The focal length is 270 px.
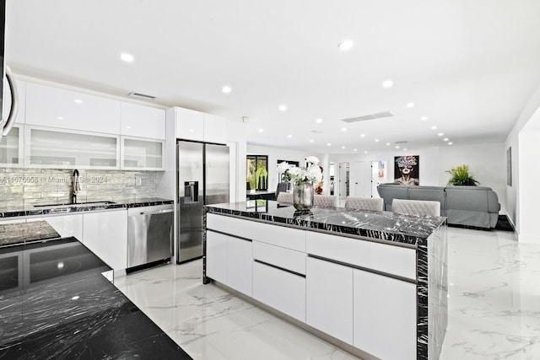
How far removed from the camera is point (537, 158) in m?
5.12

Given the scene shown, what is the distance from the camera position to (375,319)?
1.76m

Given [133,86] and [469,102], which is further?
[469,102]

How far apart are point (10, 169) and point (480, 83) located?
5.88m

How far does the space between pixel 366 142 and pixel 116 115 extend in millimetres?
7744

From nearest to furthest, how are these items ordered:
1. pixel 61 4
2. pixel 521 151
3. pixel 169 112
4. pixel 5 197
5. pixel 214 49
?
pixel 61 4 → pixel 214 49 → pixel 5 197 → pixel 169 112 → pixel 521 151

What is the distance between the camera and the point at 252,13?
2059mm

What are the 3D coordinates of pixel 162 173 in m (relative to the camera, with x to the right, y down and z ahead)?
(-1.68, -0.11, 4.24)

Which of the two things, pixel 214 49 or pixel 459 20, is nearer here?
pixel 459 20

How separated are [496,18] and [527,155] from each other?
4.57m

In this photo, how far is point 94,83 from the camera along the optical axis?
345 cm

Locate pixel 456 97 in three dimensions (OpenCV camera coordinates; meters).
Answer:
(2.85, -1.27, 4.18)

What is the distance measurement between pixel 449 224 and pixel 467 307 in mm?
4799

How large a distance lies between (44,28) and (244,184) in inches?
142

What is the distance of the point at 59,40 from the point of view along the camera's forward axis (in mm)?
2436

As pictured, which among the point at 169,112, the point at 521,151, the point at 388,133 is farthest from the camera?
the point at 388,133

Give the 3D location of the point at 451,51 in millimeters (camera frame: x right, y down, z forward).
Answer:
(1778, -1254, 2662)

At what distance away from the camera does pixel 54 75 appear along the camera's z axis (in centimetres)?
319

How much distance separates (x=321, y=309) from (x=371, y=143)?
8614 millimetres

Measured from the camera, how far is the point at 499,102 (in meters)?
4.48

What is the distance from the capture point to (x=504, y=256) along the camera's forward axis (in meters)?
4.24

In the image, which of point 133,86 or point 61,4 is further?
point 133,86

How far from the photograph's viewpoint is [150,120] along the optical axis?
399 cm
